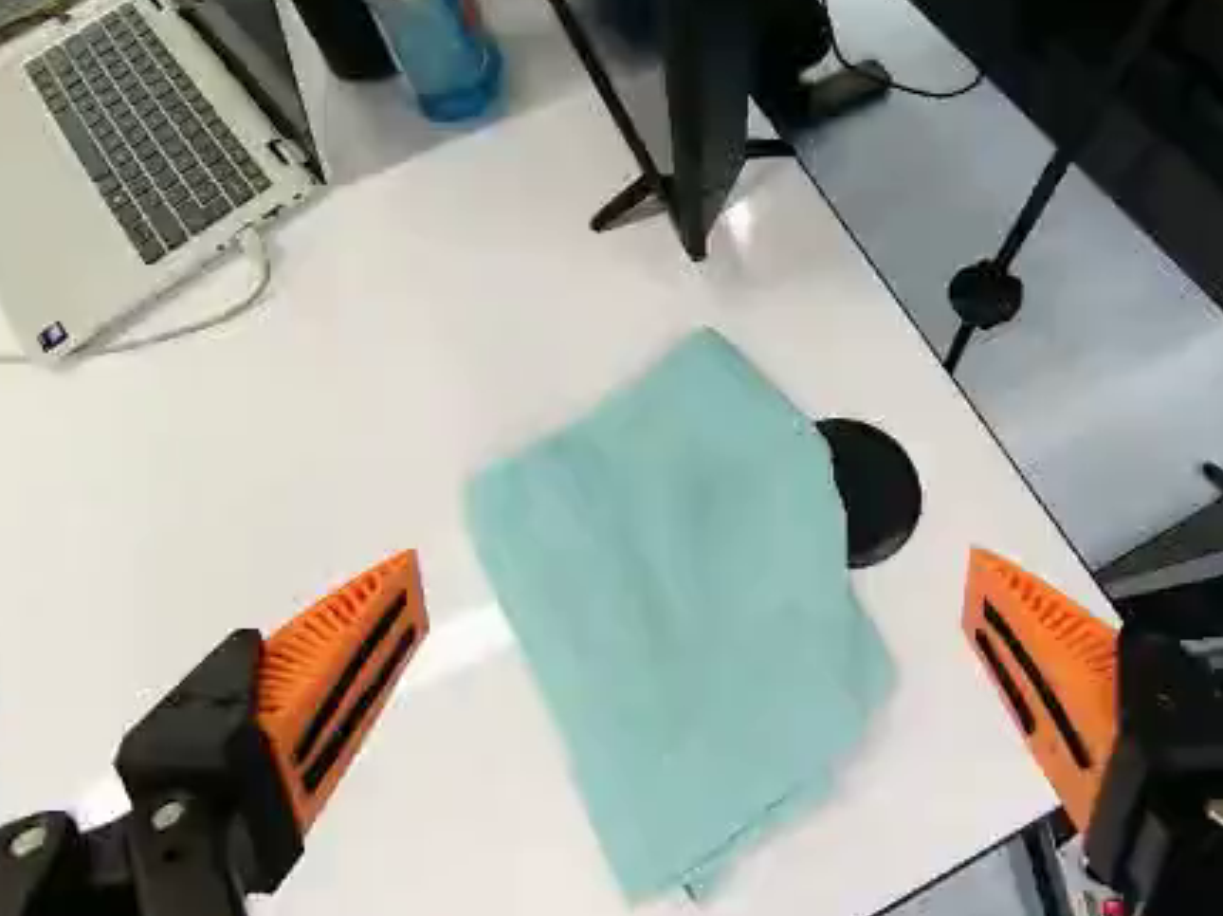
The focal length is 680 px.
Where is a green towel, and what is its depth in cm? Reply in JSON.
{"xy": [661, 544], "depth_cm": 37.9}
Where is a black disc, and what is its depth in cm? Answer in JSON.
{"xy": [874, 473], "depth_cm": 40.0}
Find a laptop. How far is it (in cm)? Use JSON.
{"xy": [109, 160], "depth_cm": 50.9}
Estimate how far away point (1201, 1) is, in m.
0.272
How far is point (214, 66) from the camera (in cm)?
53.9
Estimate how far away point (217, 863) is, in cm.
9.7
